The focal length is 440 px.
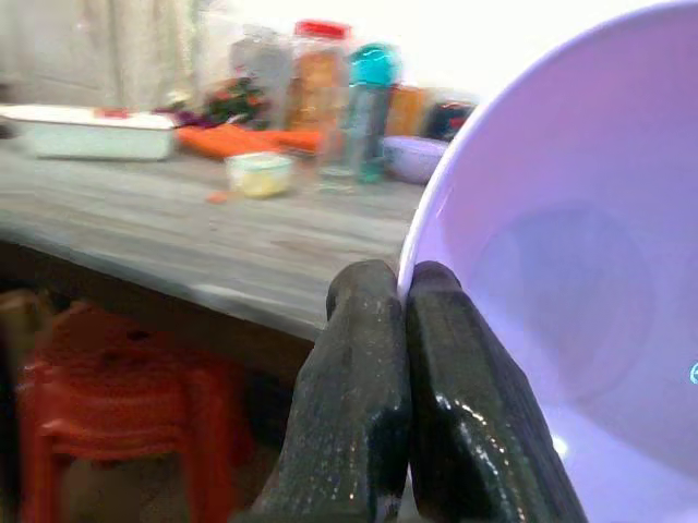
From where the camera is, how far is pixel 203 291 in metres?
0.343

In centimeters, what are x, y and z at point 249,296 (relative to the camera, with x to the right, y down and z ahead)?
(-7.7, 3.3, 34.0)

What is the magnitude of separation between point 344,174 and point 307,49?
0.380 m

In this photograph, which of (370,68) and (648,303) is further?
(370,68)

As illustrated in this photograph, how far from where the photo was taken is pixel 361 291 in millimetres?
76

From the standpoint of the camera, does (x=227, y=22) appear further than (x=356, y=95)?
Yes

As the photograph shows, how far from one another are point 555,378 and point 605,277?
0.110 ft

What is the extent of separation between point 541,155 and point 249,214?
0.434 m

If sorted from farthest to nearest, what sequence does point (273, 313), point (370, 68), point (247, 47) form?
point (247, 47) > point (370, 68) > point (273, 313)

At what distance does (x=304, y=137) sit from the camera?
85.6 cm

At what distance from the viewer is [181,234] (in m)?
0.430

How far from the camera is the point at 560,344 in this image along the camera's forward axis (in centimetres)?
13.2

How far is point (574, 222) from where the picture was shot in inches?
4.96

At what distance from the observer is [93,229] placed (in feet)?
1.364

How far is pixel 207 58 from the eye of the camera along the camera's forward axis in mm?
1048

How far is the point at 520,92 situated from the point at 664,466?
0.117m

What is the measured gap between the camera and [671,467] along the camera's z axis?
0.410ft

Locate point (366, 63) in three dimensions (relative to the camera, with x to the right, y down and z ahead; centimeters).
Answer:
(2.7, -28.4, 65.8)

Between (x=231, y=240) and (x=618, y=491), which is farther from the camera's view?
(x=231, y=240)

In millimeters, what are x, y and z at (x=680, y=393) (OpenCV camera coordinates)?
(96, 40, 127)

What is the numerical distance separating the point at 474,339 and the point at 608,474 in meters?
0.096

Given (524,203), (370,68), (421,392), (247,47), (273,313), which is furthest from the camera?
(247,47)

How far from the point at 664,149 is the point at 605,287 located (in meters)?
0.041
